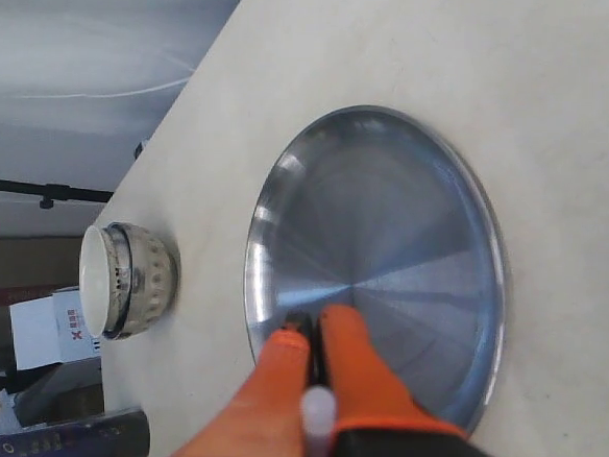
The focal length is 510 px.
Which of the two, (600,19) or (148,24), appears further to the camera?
(148,24)

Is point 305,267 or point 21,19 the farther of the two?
point 21,19

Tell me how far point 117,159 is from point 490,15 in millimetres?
1084

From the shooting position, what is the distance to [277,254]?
45.4 centimetres

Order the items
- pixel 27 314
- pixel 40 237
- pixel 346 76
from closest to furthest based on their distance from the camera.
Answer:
pixel 346 76
pixel 27 314
pixel 40 237

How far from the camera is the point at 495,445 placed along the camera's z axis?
11.42 inches

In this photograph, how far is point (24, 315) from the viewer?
4.640 ft

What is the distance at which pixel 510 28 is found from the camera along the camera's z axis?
11.38 inches

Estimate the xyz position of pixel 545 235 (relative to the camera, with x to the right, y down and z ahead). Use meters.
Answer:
(0.127, 0.003, 0.270)

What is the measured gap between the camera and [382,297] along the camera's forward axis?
1.175 ft

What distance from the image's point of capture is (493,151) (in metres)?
0.295

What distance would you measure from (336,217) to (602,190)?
0.630ft

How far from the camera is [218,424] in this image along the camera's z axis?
0.247ft

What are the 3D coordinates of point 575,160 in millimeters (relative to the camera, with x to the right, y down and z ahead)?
(137, -35, 259)

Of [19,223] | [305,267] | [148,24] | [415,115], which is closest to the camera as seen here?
[415,115]

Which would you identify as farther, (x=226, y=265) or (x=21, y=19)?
(x=21, y=19)

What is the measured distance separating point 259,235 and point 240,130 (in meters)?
0.124

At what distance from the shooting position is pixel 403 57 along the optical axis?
35.3 centimetres

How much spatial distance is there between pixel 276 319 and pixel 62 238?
1498mm

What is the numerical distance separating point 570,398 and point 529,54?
181 millimetres

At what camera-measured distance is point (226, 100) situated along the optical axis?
550 mm

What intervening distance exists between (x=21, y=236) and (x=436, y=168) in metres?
1.659

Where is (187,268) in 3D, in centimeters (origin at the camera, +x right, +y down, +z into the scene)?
(-13.8, 4.7, 61.1)
